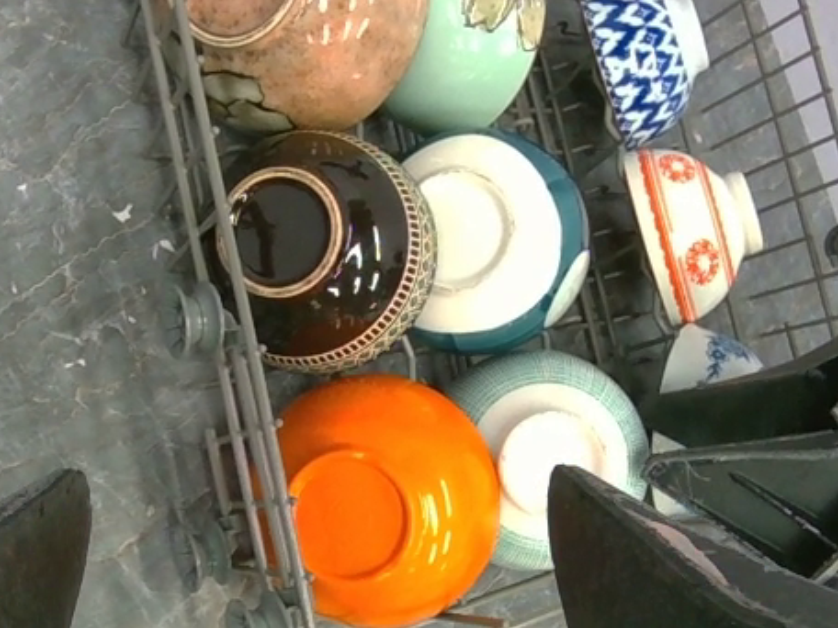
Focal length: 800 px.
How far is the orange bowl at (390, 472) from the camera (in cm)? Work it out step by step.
Physical size ≈ 10.4 cm
Edge pixels: (372, 375), (417, 619)
Size in pixels = √((417 − 372)² + (619 − 375)²) = 248 px
Distance from the camera = focal length × physical size ÷ size in pixels = 800 × 10.4 ÷ 248 = 33.5 cm
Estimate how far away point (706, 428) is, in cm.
39.9
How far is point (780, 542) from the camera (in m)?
0.339
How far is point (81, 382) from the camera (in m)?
0.358
